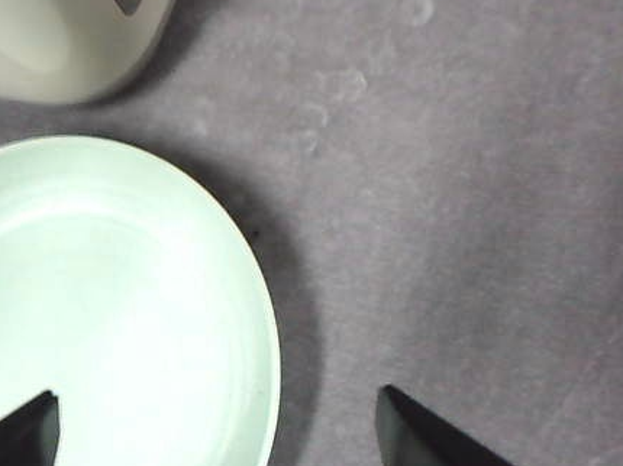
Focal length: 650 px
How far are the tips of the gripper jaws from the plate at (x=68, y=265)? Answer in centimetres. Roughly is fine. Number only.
18
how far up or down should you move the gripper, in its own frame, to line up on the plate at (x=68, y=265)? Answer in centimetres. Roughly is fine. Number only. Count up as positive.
-4
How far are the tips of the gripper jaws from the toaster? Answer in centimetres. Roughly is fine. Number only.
17
